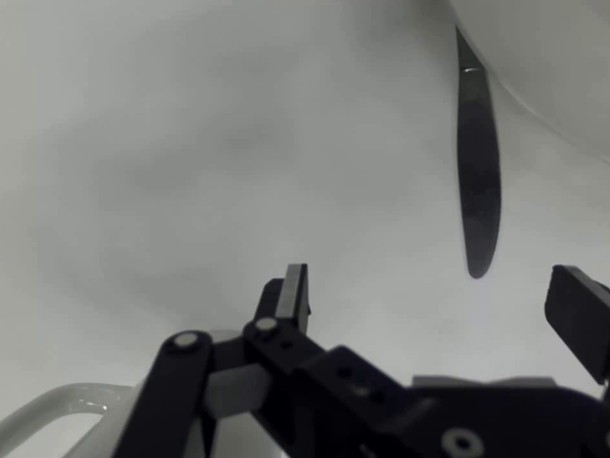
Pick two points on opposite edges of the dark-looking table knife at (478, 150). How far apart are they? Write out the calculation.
Actual span ~ 1.7 cm
Opposite edges: (457, 152), (499, 150)
Span in the image = sqrt((499 - 457)**2 + (152 - 150)**2) = 42 px
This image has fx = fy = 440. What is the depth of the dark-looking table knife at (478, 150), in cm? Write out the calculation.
Depth = focal length * actual span / span in the image = 440 * 1.7 / 42 = 17.8 cm
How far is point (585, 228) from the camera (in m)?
0.191
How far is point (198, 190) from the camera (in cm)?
19.8
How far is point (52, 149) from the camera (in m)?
0.196
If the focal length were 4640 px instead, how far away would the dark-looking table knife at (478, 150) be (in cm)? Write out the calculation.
Depth = focal length * actual span / span in the image = 4640 * 1.7 / 42 = 187.8 cm
